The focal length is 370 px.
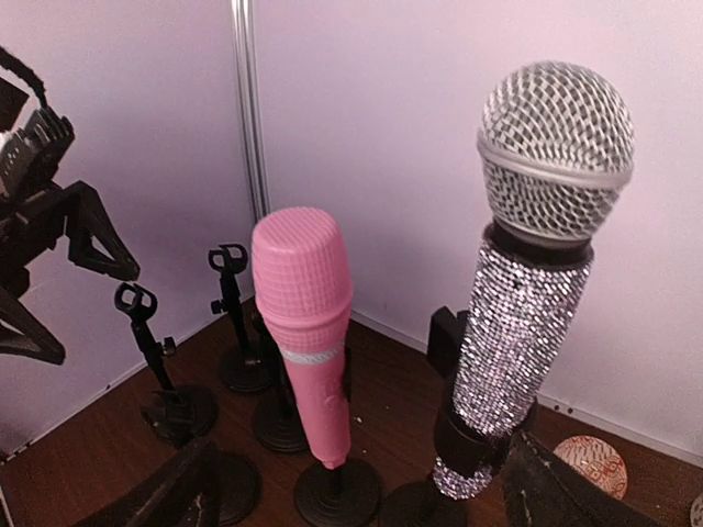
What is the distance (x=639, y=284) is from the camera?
0.385 m

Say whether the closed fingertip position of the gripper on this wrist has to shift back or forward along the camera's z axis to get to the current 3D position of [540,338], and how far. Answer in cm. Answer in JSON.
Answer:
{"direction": "forward", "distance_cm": 2.5}

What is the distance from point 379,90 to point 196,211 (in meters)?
0.402

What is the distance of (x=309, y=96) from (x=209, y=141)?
207 mm

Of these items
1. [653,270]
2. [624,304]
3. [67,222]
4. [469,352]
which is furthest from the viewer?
[624,304]

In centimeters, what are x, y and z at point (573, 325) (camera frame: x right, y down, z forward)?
(31.3, 9.3, 47.1)

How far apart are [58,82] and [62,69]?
20mm

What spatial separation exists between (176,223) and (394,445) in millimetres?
529

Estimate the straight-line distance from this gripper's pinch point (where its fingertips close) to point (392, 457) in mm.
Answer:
428

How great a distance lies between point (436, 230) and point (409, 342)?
22.5 centimetres

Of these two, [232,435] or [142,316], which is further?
[232,435]

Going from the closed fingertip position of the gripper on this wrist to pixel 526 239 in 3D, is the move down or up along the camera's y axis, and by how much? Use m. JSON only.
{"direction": "up", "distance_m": 0.061}

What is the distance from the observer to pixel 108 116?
458mm

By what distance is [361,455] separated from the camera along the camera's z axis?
0.464 meters

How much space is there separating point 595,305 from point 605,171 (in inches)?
17.80

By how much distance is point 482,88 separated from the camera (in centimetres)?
41.4

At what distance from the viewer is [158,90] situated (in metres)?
0.512

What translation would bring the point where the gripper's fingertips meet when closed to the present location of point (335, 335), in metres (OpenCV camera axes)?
(-0.012, -0.020, 0.079)

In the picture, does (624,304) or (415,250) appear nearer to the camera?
(624,304)

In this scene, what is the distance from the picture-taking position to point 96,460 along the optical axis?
16.23 inches

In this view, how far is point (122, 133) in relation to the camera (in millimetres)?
489

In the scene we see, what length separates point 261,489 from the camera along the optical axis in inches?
16.29

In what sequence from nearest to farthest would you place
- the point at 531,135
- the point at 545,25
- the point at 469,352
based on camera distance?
1. the point at 531,135
2. the point at 469,352
3. the point at 545,25

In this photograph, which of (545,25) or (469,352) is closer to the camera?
(469,352)

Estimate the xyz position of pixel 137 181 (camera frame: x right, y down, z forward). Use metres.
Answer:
(-0.366, -0.132, 0.540)

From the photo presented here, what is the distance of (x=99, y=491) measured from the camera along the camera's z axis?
14.62 inches

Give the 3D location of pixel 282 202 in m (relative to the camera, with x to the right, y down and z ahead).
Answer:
(-0.151, -0.119, 0.745)
